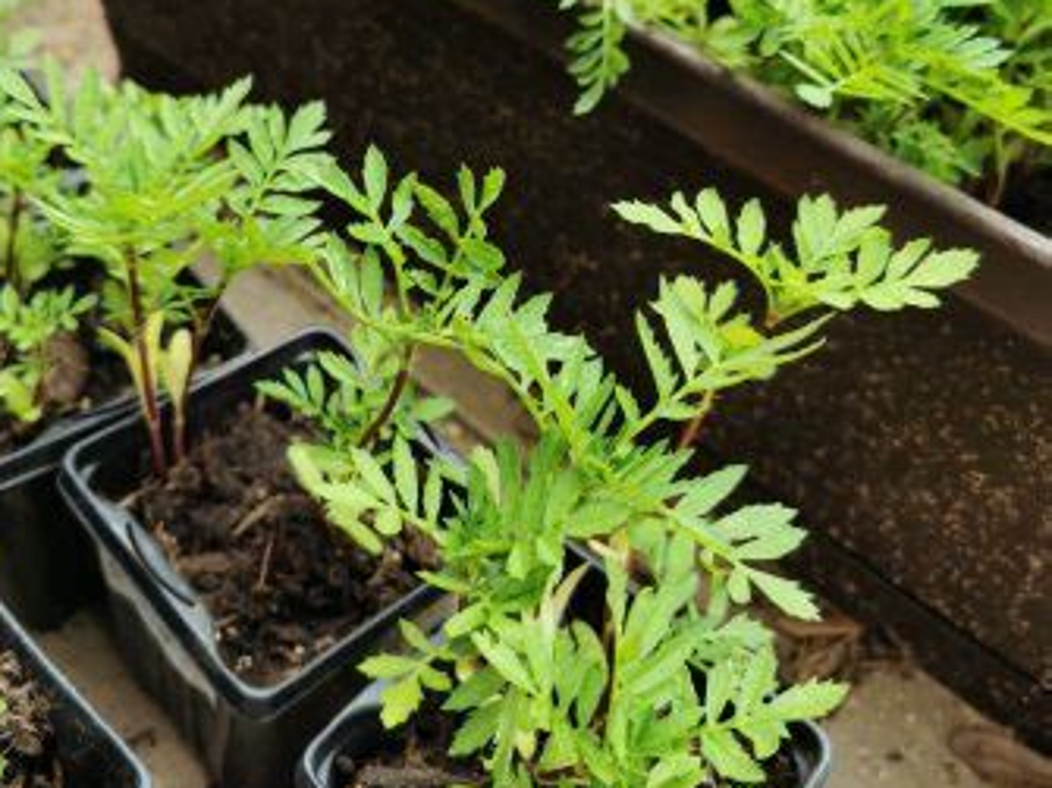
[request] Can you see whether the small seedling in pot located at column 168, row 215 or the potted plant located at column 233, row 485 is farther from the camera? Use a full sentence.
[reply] Given the small seedling in pot located at column 168, row 215 and the potted plant located at column 233, row 485, the farther one from the lens is the potted plant.
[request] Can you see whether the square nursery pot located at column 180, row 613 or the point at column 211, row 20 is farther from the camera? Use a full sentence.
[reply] Given the square nursery pot located at column 180, row 613 and the point at column 211, row 20, the farther one from the lens is the point at column 211, row 20.
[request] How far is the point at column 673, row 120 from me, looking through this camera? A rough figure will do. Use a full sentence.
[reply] The point at column 673, row 120 has a depth from the camera of 549 millimetres.
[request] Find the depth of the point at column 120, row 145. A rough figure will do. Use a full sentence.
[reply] The image puts the point at column 120, row 145 at a depth of 495 millimetres.
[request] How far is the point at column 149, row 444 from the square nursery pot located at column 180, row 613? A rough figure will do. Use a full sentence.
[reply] The real-world distance between the point at column 149, row 444 and the square nursery pot located at column 180, row 613 is approximately 59 millimetres.
